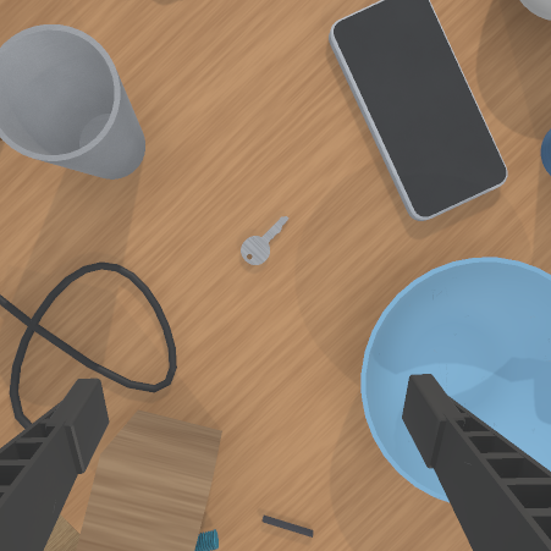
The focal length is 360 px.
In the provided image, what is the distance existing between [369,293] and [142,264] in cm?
16.6

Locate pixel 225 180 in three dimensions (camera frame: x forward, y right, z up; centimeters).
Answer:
(25.7, -3.7, 6.9)

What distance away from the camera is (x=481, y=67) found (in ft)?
0.875

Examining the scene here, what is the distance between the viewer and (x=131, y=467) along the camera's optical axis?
0.193 m

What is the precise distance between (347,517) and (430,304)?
16.6 centimetres

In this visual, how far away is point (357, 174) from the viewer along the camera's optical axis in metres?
0.262

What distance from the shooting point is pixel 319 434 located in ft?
0.862

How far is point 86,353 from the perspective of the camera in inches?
9.93

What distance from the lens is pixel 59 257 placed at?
0.250m

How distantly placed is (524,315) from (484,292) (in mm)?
32

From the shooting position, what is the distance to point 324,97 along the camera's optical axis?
26.0 cm

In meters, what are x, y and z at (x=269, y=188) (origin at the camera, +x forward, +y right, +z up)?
(0.259, -0.005, 0.063)

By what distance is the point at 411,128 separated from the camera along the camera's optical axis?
0.840 ft

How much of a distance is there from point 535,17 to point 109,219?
1.122 feet
